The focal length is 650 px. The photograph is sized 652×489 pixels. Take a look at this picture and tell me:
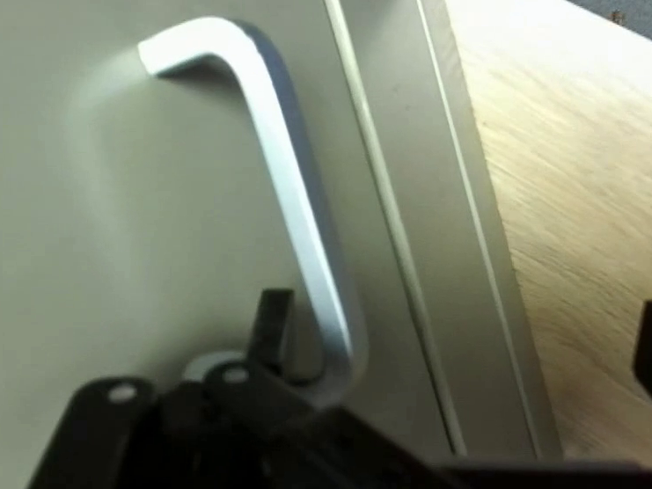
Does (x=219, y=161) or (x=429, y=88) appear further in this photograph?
(x=429, y=88)

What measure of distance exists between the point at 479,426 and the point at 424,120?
141mm

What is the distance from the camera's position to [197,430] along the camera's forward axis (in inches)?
4.40

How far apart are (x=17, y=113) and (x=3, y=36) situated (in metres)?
0.01

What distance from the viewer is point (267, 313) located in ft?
0.47

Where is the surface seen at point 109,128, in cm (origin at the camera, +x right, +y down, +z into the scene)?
(-4.7, -2.5, 14.1)

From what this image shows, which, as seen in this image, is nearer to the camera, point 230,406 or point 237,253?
point 230,406

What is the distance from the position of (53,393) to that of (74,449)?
0.091 ft

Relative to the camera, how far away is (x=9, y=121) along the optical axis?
0.397 feet

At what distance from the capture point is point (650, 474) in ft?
0.31

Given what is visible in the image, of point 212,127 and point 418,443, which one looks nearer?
point 212,127

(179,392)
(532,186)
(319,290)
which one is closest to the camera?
(179,392)

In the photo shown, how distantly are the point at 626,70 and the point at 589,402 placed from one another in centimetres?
18.1

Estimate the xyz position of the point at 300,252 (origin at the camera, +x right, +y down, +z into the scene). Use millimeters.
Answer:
(-6, 2, 151)

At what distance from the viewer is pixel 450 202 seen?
0.31 metres

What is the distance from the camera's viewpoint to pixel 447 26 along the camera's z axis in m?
0.35

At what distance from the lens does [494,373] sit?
313mm

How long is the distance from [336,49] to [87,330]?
0.15 meters

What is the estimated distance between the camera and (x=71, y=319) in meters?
0.12

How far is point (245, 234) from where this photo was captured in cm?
17.2

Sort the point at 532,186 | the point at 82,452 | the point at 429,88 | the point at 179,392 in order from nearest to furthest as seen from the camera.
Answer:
the point at 82,452 → the point at 179,392 → the point at 429,88 → the point at 532,186

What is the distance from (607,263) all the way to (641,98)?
0.09m

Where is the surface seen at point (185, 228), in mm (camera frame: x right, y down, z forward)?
(-33, -4, 154)
